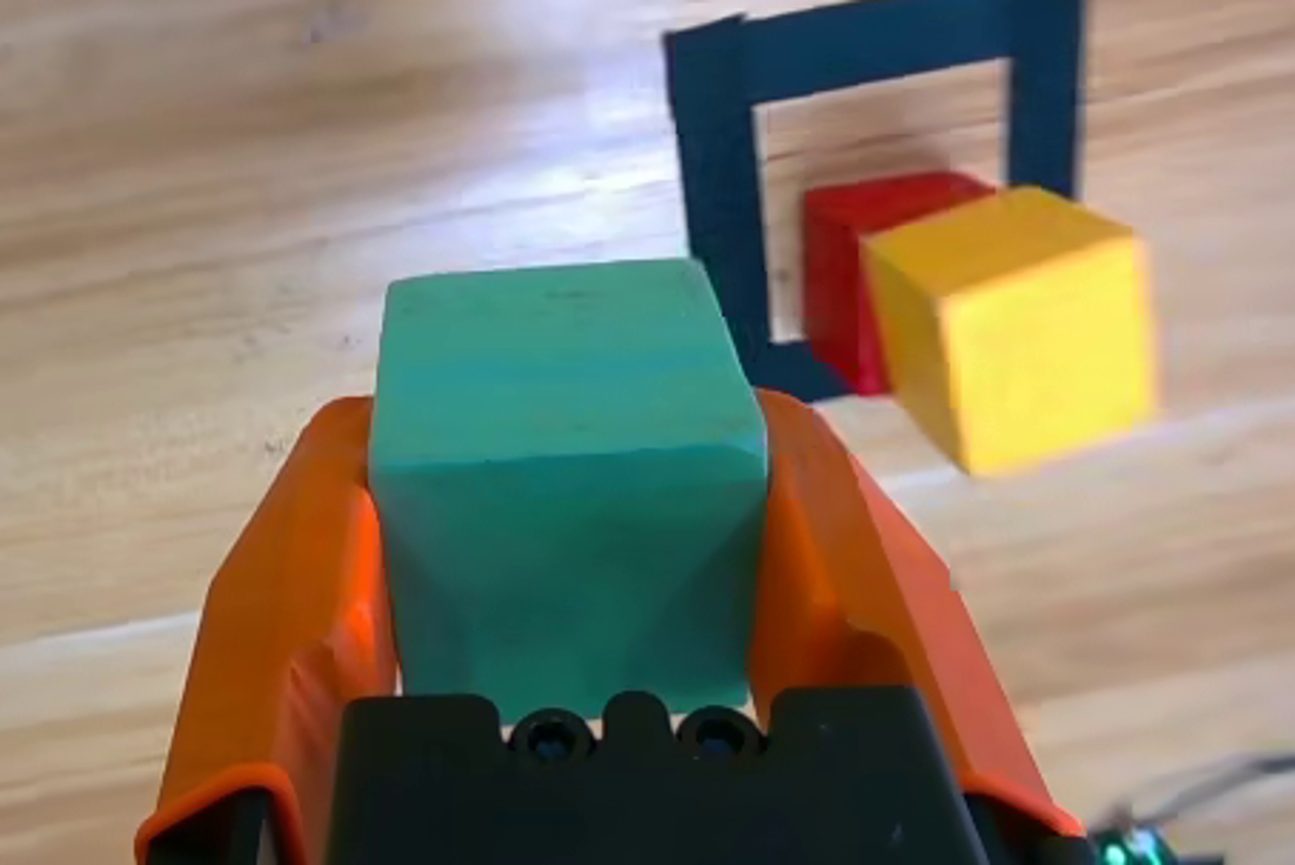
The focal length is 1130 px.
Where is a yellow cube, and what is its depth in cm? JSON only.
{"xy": [1016, 326], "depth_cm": 20.7}
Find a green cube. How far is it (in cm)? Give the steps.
Location: (569, 463)
Edge pixels: (377, 504), (764, 478)
Span in the image = √((764 − 377)² + (504 − 478)²) = 388 px
Actual span ≈ 3.9 cm
Distance = focal length × actual span / span in the image = 1130 × 3.9 / 388 = 11.4 cm
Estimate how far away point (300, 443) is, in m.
0.13
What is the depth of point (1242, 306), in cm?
30.1
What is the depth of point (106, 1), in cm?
24.7
